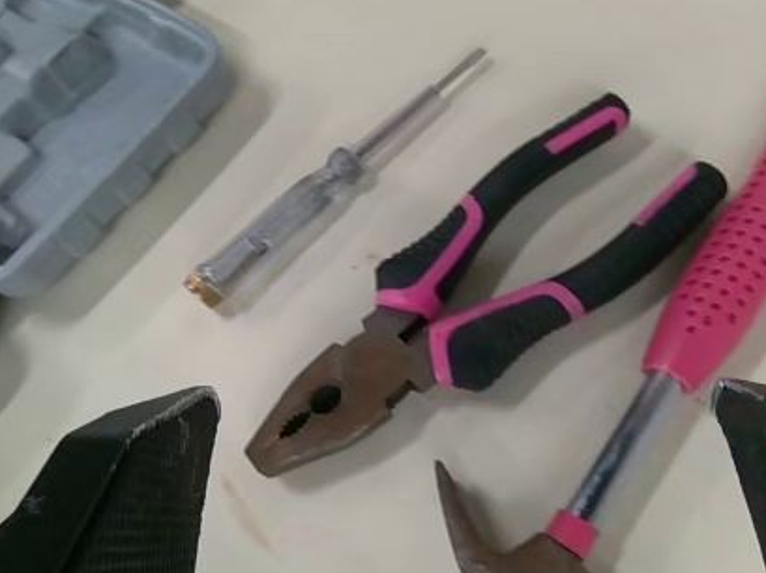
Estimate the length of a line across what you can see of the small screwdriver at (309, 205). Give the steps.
True span ≈ 12.7 cm
Endpoints: (200, 298), (486, 56)
Apparent span = √((486 - 200)² + (298 - 56)²) = 375 px
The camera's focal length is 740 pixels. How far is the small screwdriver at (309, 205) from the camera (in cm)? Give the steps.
Distance = focal length × true span / apparent span = 740 × 12.7 / 375 = 25.1 cm
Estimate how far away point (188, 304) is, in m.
0.236
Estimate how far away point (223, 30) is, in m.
0.281
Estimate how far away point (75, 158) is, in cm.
26.8
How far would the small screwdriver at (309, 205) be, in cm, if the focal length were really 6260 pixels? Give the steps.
Distance = focal length × true span / apparent span = 6260 × 12.7 / 375 = 212.0 cm
